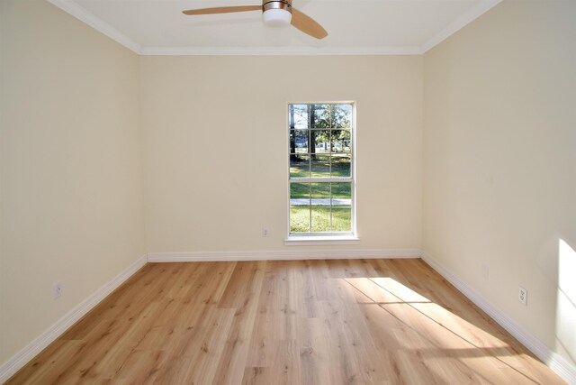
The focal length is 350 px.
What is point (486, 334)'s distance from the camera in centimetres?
260

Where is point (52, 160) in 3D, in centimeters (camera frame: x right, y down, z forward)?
(-180, -25, 265)

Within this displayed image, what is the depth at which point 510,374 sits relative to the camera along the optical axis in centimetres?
213

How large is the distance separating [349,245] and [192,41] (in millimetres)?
3099

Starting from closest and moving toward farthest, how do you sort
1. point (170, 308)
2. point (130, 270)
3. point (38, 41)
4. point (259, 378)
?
point (259, 378) < point (38, 41) < point (170, 308) < point (130, 270)

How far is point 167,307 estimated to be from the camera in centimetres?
313

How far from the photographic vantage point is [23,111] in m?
2.35

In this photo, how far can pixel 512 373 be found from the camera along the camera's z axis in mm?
2139

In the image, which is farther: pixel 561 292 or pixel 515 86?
pixel 515 86

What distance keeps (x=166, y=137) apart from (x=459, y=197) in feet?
11.2

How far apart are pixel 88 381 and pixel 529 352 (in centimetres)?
288

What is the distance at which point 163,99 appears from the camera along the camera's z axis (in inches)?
167

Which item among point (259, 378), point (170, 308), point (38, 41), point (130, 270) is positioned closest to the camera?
point (259, 378)

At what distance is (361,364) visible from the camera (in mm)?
2244

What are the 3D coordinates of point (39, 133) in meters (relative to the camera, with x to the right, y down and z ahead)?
(-1.80, -0.42, 2.50)

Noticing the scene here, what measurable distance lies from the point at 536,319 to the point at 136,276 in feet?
12.4

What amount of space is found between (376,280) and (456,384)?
5.54 ft

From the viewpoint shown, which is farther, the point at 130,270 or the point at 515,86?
the point at 130,270

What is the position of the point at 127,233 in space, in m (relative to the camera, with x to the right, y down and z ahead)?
(-1.81, 0.46, 3.90)

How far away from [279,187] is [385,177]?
1.35 metres

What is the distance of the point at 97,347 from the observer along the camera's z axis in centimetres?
248

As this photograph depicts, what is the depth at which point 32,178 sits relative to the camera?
2.43 metres

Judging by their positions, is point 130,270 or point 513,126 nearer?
point 513,126
